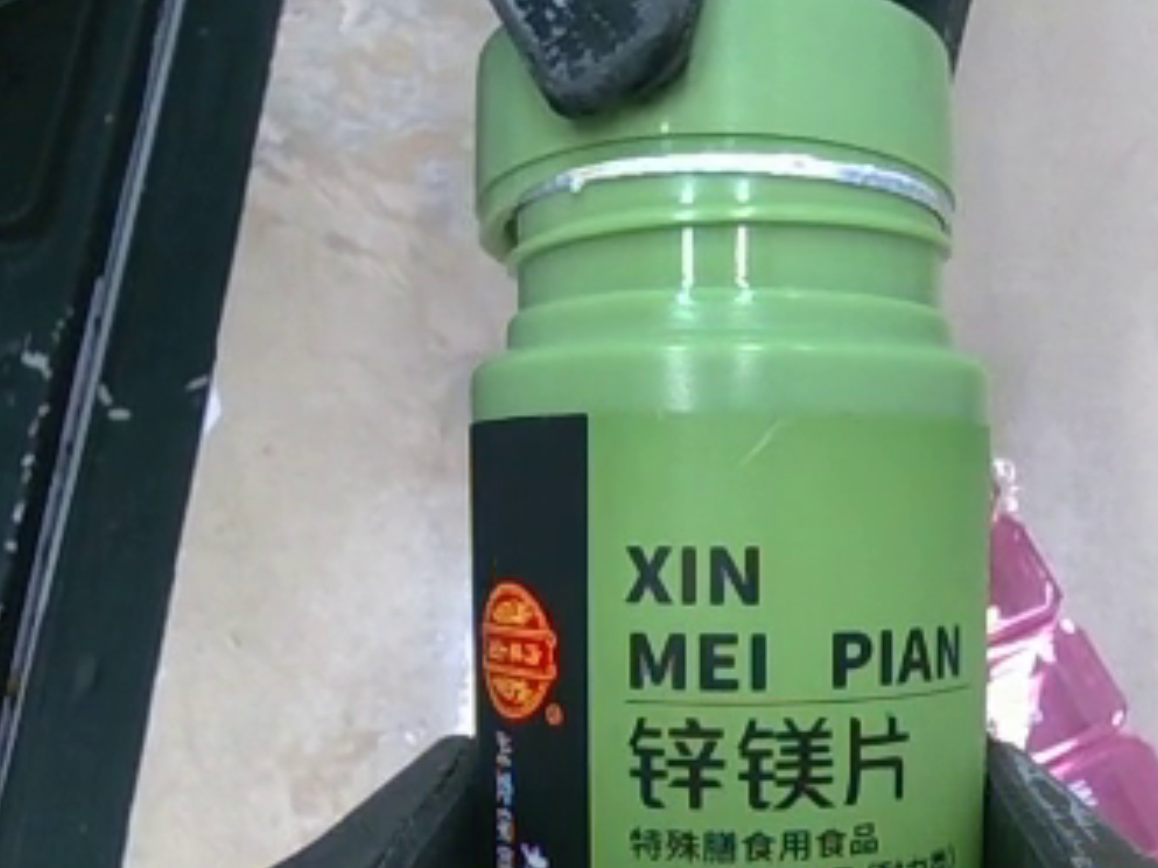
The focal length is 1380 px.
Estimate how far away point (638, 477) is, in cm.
11.0
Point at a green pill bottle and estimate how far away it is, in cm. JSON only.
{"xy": [732, 407], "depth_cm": 10.9}
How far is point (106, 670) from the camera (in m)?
0.332
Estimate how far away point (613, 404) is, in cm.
11.0
